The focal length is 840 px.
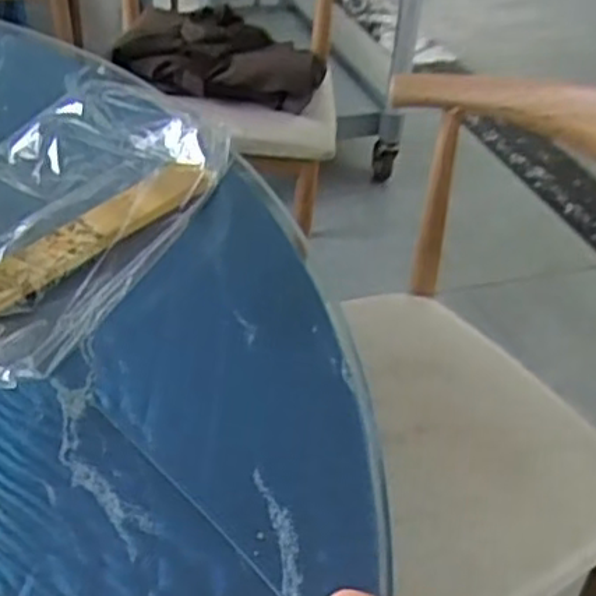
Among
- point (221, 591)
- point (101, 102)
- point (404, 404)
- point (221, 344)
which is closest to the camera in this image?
point (221, 591)

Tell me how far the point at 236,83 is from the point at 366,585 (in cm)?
118.1

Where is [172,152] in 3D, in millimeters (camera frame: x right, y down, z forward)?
(-92, -104, 612)

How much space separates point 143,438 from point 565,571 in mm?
487

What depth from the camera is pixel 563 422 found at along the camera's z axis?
0.900 m

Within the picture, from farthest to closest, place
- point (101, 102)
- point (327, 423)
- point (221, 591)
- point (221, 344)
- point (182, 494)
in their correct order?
point (101, 102)
point (221, 344)
point (327, 423)
point (182, 494)
point (221, 591)

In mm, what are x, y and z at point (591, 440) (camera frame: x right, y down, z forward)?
(304, 150, 883)

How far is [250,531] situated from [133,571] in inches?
2.27

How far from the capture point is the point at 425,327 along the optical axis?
1027 mm

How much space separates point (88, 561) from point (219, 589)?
62 millimetres

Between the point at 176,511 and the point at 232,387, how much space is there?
0.301 feet

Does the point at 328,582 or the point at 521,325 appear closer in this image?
the point at 328,582

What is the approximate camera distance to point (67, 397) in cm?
45.3

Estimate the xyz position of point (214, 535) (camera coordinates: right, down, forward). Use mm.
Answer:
(-39, 111, 381)

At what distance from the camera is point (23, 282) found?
50.5 centimetres

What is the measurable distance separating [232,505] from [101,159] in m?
0.332

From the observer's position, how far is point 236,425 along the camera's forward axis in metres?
0.440

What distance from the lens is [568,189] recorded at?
207.9 centimetres

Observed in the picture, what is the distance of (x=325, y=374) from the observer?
1.576 feet

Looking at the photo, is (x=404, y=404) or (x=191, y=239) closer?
(x=191, y=239)

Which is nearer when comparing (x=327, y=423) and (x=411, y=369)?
(x=327, y=423)

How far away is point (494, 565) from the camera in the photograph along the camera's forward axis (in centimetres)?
74.5

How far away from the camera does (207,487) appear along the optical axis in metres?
0.405
